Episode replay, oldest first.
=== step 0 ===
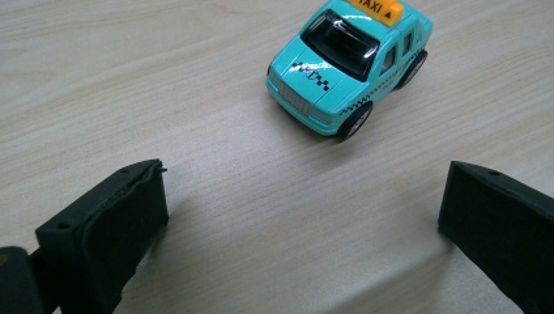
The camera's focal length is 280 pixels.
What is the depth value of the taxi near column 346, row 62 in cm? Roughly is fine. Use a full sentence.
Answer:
In this image, the depth of the taxi near column 346, row 62 is roughly 10cm.
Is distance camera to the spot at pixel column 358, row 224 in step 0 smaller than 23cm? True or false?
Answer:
True.
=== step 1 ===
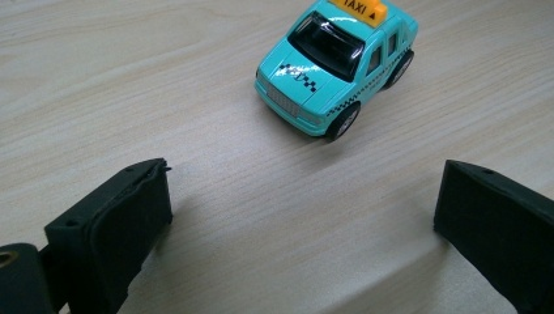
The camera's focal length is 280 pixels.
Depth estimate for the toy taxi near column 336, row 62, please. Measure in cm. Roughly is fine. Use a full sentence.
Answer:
From the lens, the toy taxi near column 336, row 62 is about 10cm away.
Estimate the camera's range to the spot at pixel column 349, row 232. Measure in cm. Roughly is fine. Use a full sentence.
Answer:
From the lens, the spot at pixel column 349, row 232 is about 10cm away.
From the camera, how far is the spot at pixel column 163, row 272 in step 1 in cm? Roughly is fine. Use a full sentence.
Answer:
The estimated depth of the spot at pixel column 163, row 272 in step 1 from the camera is 10cm.
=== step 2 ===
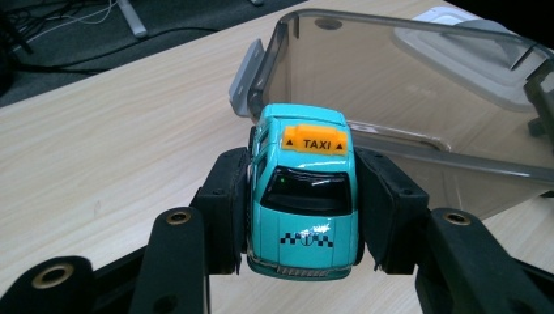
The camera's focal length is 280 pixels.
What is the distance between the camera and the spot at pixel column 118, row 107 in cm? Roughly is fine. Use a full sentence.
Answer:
The range from the camera to the spot at pixel column 118, row 107 is 37cm.
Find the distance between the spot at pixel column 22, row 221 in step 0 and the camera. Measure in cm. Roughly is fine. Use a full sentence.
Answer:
The spot at pixel column 22, row 221 in step 0 sits 10cm from the camera.
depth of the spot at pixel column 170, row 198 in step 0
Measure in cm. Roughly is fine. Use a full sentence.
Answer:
The spot at pixel column 170, row 198 in step 0 sits 11cm from the camera.
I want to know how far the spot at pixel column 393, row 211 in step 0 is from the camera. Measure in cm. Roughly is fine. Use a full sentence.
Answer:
From the lens, the spot at pixel column 393, row 211 in step 0 is about 10cm away.
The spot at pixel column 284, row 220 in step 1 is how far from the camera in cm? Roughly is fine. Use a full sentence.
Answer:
In camera coordinates, the spot at pixel column 284, row 220 in step 1 has a depth of 10cm.
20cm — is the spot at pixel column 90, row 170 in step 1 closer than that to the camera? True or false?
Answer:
True.
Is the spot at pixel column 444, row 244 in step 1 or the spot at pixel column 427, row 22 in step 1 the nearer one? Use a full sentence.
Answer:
Between the spot at pixel column 444, row 244 in step 1 and the spot at pixel column 427, row 22 in step 1, the one more in the foreground is the spot at pixel column 444, row 244 in step 1.
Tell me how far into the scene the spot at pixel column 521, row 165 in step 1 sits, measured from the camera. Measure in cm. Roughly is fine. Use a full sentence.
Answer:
Relative to the camera, the spot at pixel column 521, row 165 in step 1 sits at a depth of 11cm.
